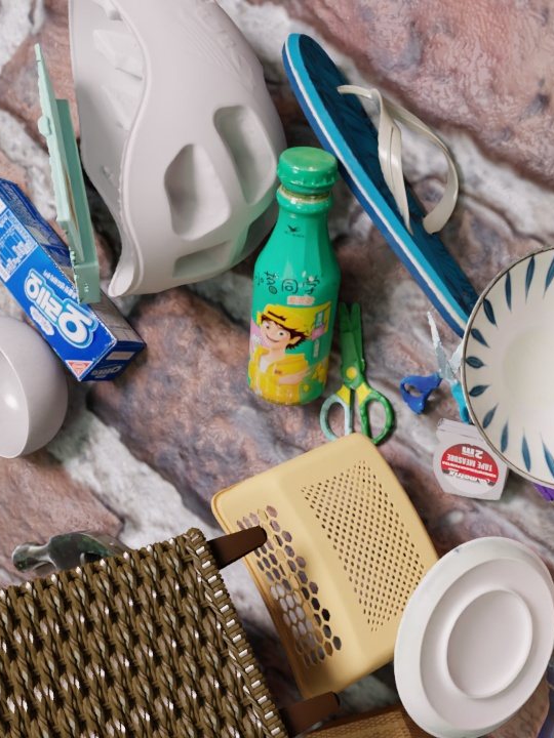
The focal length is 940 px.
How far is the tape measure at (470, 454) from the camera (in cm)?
75.3
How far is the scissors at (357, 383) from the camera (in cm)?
80.7
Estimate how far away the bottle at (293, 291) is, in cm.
74.1
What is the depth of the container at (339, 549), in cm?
76.2
